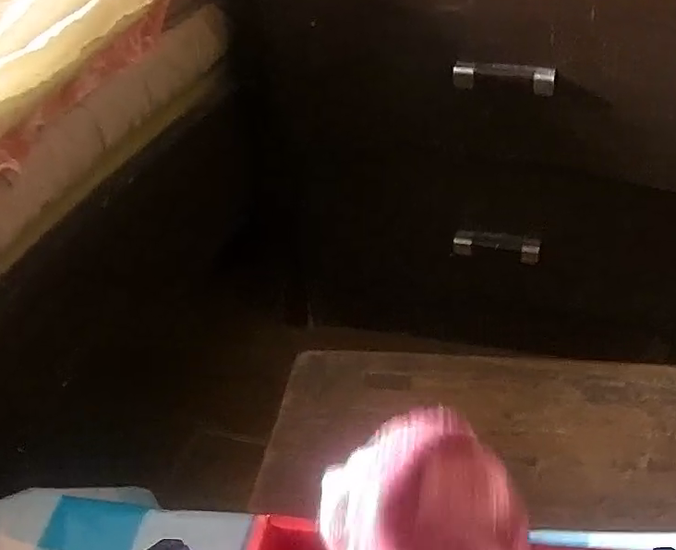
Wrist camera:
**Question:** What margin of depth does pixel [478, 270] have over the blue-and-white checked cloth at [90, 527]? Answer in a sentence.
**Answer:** The depth gap between the blue-and-white checked cloth at [90, 527] and the farther pixel [478, 270] is 39.6 centimetres.

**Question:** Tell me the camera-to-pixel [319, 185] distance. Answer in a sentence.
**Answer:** The distance from the camera to pixel [319, 185] is 71.8 centimetres.

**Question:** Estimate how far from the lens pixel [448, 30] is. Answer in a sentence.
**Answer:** The z-distance from the camera to pixel [448, 30] is 57.8 centimetres.

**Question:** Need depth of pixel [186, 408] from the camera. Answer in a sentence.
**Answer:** The camera sees pixel [186, 408] at a depth of 71.0 centimetres.

